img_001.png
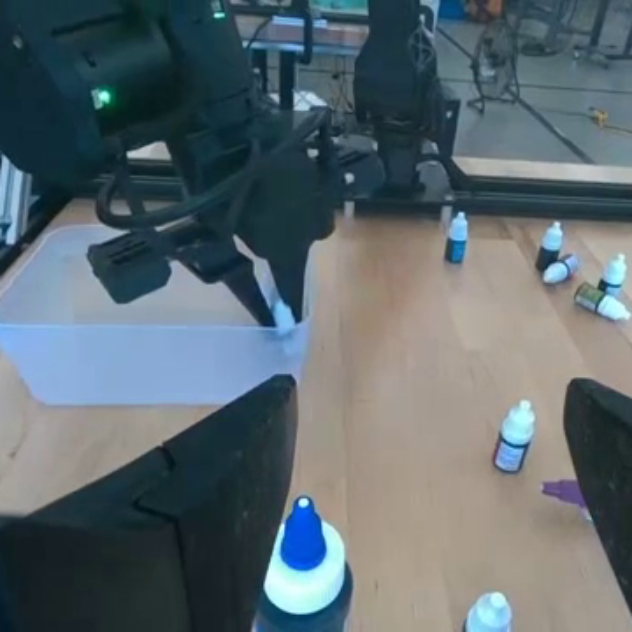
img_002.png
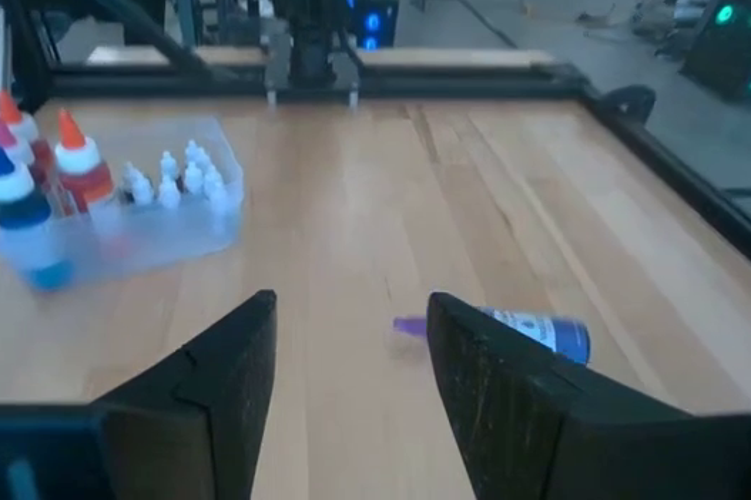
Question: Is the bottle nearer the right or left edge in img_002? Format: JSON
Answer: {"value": "left"}

